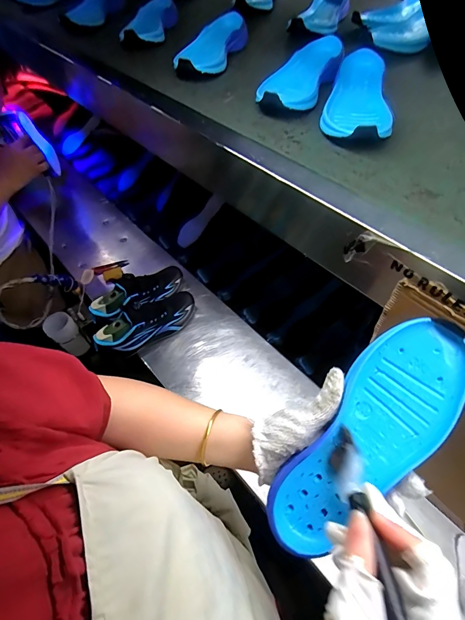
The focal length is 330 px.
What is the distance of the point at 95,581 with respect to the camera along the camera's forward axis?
17.4 cm

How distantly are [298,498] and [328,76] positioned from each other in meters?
0.62

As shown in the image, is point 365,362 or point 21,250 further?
point 21,250

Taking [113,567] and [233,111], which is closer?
[113,567]

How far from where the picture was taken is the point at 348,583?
21.1 cm

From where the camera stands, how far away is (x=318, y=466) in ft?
1.00

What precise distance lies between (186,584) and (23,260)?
1.18m

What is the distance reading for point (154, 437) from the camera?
0.34m

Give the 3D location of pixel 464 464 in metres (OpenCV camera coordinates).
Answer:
(0.363, 0.241, 0.513)

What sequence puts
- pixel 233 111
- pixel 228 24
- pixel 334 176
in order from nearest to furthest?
pixel 334 176 → pixel 233 111 → pixel 228 24

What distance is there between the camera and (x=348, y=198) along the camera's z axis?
38.3 centimetres

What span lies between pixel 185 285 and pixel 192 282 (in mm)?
24

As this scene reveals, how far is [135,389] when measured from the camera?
14.32 inches

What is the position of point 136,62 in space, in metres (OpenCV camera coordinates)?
(-0.231, -0.594, 0.786)

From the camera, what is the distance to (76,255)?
3.209 ft

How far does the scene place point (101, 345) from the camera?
2.296ft

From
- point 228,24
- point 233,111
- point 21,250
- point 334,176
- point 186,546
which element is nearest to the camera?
point 186,546

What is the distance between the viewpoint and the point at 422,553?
0.705 ft

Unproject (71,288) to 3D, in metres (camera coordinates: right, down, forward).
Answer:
(-0.422, -0.057, 0.857)

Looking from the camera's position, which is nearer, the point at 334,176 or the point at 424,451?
the point at 424,451

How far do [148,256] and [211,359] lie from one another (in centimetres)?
37.9

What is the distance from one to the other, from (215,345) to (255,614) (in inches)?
21.07

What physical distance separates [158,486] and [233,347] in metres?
0.52
